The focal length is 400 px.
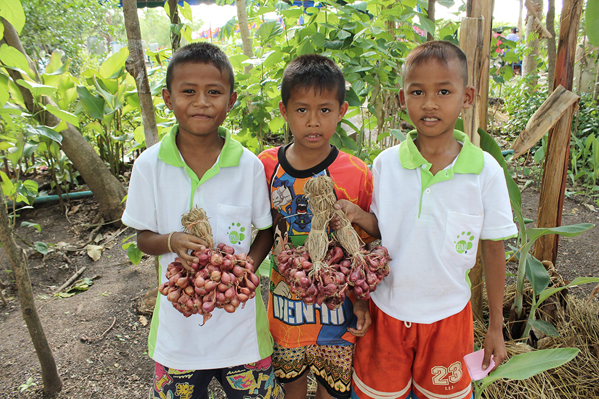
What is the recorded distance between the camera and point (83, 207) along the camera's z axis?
4238 mm

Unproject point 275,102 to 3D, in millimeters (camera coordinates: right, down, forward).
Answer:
(-153, -608, 2492)

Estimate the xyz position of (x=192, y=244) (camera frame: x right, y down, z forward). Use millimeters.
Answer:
(-353, 148, 1303)

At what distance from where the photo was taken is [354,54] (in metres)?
2.29

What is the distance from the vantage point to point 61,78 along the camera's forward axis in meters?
3.75

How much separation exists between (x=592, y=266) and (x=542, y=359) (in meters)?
1.99

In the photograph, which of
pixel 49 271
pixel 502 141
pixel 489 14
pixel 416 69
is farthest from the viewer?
pixel 502 141

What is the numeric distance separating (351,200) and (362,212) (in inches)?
4.2

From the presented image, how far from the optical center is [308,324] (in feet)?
5.14

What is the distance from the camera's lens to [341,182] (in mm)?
1559

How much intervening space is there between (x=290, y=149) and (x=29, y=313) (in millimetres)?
1488

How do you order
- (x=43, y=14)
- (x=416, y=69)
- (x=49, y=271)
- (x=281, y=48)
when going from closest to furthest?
(x=416, y=69), (x=281, y=48), (x=49, y=271), (x=43, y=14)

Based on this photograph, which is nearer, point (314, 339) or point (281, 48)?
point (314, 339)

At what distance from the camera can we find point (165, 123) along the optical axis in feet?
8.71

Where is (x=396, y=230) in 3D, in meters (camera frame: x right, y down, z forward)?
(0.37, 0.12, 1.50)

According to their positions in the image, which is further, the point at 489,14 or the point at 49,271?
the point at 49,271

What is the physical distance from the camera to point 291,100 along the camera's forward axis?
156 centimetres

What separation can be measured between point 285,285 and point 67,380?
1.50m

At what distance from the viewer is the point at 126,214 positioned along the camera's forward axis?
1488 millimetres

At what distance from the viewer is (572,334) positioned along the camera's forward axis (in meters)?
2.17

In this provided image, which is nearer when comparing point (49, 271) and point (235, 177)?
point (235, 177)

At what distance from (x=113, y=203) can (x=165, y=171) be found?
2.80 metres

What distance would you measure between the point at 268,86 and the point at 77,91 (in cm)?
220
